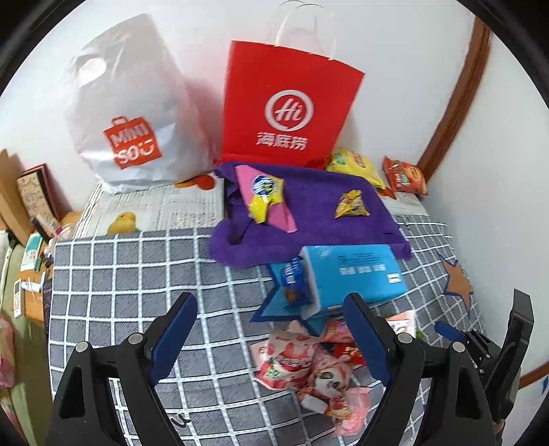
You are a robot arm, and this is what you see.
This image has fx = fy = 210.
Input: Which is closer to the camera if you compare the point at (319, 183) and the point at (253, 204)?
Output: The point at (253, 204)
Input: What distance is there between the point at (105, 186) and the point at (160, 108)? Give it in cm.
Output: 21 cm
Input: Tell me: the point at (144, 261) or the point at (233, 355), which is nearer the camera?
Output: The point at (233, 355)
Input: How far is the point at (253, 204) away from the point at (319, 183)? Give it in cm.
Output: 20 cm
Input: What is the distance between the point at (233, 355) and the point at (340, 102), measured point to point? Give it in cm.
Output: 43 cm
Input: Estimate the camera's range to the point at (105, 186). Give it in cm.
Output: 31 cm
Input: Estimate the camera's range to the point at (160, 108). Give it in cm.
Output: 23 cm
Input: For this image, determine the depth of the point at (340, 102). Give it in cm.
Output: 31 cm
